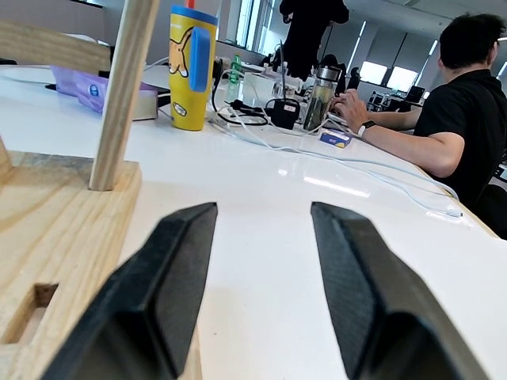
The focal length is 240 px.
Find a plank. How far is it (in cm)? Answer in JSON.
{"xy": [24, 43], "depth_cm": 17.5}
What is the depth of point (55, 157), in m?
0.252
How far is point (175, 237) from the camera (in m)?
0.067
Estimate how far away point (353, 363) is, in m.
0.063
